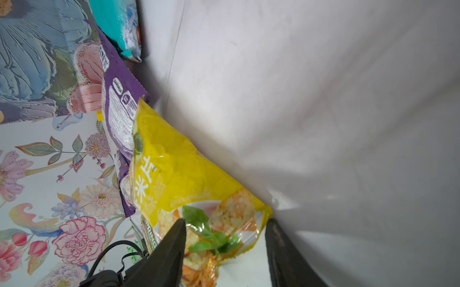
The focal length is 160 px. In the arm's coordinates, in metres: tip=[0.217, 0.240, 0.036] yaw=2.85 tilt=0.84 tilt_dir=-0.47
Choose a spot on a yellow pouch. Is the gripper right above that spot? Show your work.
Yellow pouch: at (181, 185)
Going straight down, the gripper lands at: (222, 227)
Offset right in the image ≈ -0.025 m
Offset up in the image ≈ 0.018 m
Image right, in the arm's axes = (cos(yaw), sin(yaw)) = (cos(2.85), sin(2.85)) = (-0.958, 0.287)
Image up, in the arm's axes = (-sin(yaw), cos(yaw)) = (-0.287, -0.958)
Move = offset right × image right + offset up × image up = -0.025 × (-0.958, 0.287) + 0.018 × (-0.287, -0.958) = (0.019, -0.024) m
New position = tip + move = (0.217, 0.240) + (0.019, -0.024) = (0.236, 0.216) m
Distance to move = √(0.019² + (-0.024)²) = 0.031 m
Lined up (within 0.02 m)? 0.031 ≥ 0.02, so no
